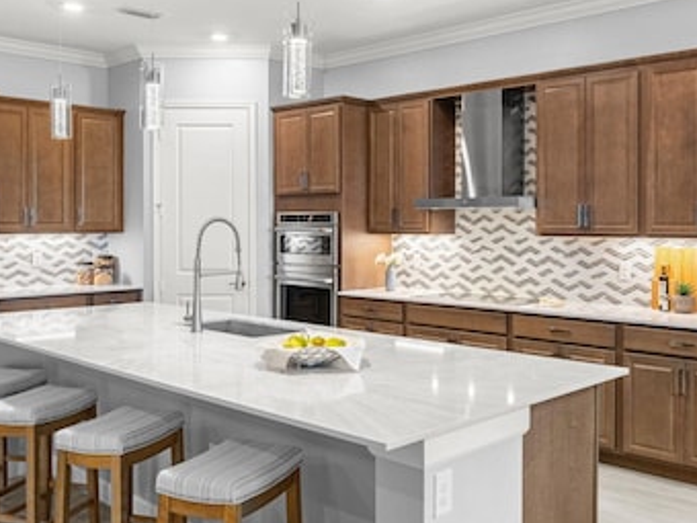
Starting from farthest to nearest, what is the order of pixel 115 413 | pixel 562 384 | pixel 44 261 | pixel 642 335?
pixel 44 261 > pixel 642 335 > pixel 115 413 > pixel 562 384

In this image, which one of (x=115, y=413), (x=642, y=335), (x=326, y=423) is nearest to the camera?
(x=326, y=423)

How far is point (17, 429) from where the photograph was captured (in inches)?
127

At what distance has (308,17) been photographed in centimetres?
554

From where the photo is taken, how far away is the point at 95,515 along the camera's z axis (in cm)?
363

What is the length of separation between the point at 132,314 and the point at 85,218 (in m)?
2.69

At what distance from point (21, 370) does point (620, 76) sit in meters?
3.71

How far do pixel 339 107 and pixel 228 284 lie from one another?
5.48ft

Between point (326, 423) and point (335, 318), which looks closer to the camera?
point (326, 423)

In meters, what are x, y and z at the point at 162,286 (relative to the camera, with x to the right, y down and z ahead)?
(-1.52, 0.20, 6.44)

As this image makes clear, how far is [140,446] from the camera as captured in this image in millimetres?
2849

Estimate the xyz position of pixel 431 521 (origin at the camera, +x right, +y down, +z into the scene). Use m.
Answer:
(0.22, 0.68, 2.05)

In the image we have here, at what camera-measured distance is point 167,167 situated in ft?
21.0

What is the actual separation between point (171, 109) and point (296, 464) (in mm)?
4447

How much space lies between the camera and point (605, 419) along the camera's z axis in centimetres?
448

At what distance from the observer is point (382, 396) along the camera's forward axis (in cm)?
228

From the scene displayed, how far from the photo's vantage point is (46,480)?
3626 millimetres

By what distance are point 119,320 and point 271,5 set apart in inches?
98.1

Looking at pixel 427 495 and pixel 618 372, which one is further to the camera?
pixel 618 372

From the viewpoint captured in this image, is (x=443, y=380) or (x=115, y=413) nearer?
(x=443, y=380)

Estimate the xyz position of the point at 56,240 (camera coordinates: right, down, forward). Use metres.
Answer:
(-2.50, -0.18, 6.76)

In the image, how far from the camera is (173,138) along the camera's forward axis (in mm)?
6390

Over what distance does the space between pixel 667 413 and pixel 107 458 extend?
2.94m
